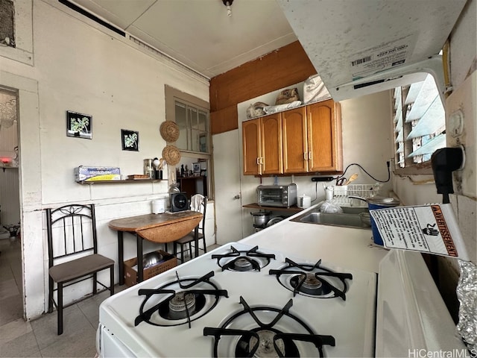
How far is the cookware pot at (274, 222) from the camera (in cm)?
281.4
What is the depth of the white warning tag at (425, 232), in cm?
33.5
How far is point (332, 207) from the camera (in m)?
1.83
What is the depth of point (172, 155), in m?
3.20
